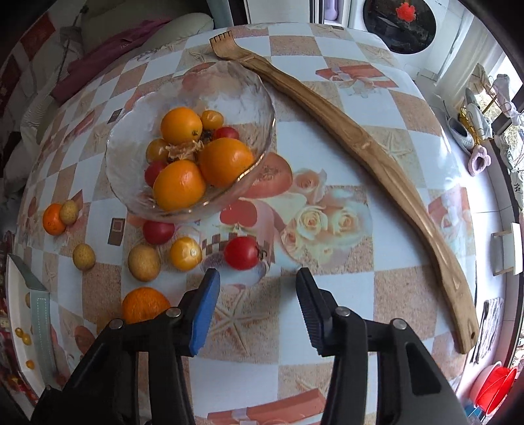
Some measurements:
Would a ruler show the red cherry tomato near x=241, y=253 as wider than 50 mm? (Y/N)
N

